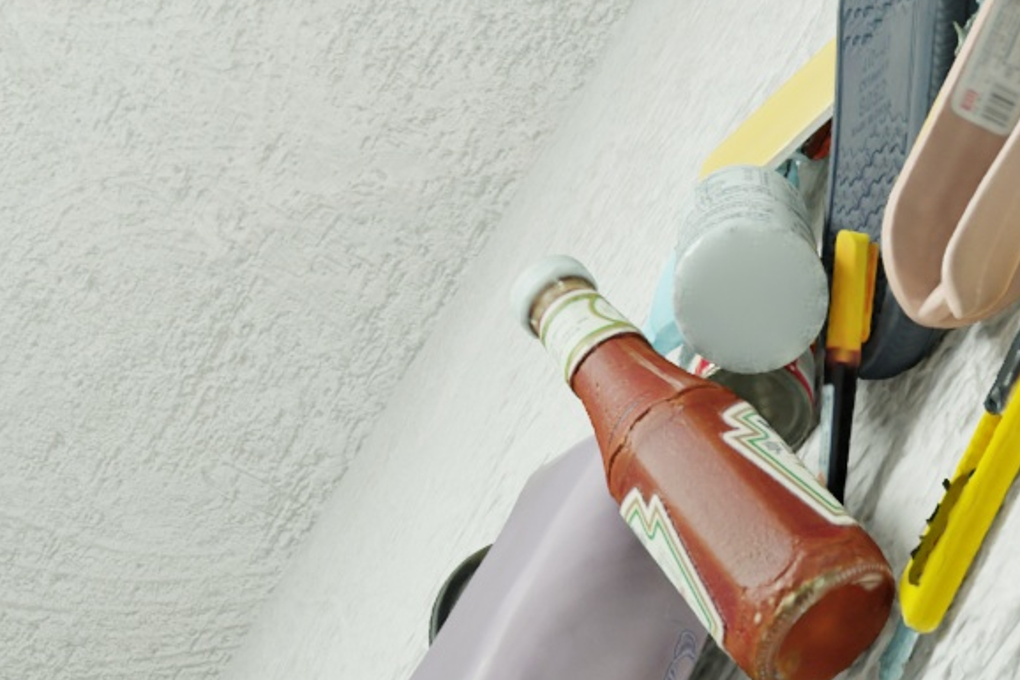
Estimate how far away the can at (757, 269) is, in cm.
65.5
